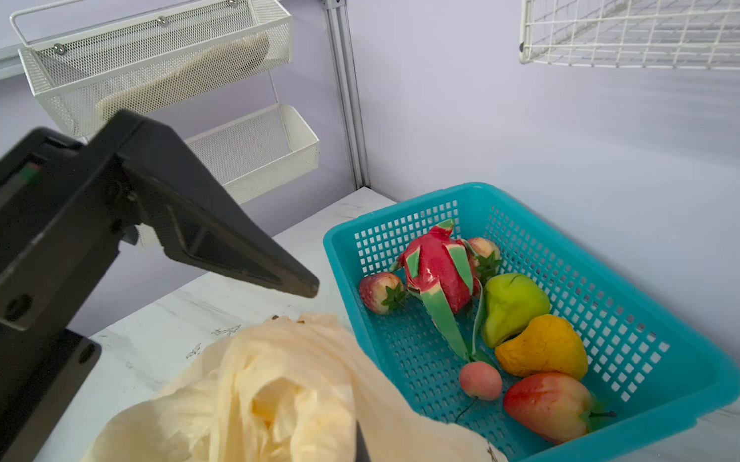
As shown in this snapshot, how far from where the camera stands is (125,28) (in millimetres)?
459

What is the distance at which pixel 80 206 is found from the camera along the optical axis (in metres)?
0.091

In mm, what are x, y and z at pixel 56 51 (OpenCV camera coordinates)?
(-427, -229, 418)

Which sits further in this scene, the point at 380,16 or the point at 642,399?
the point at 380,16

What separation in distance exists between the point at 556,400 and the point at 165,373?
493 millimetres

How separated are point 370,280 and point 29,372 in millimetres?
399

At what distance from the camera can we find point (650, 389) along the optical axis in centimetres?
32.6

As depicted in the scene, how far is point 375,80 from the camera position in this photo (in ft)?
2.193

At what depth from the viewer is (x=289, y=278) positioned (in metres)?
0.125

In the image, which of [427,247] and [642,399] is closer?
[642,399]

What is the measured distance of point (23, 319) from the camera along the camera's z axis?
0.081 m

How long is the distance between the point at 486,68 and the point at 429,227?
0.706ft

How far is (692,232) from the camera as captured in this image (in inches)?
14.70

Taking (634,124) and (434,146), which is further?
(434,146)

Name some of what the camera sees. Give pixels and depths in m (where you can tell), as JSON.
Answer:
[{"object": "dragon fruit", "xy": [438, 271], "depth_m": 0.431}, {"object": "orange pear", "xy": [542, 346], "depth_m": 0.362}, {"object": "strawberry", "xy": [381, 293], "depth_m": 0.460}, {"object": "green pear", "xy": [513, 305], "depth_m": 0.407}, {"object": "teal basket", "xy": [635, 411]}]

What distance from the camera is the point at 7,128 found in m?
0.423

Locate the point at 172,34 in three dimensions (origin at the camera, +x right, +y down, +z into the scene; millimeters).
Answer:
(-305, -283, 494)

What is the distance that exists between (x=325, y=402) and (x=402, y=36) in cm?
59.7
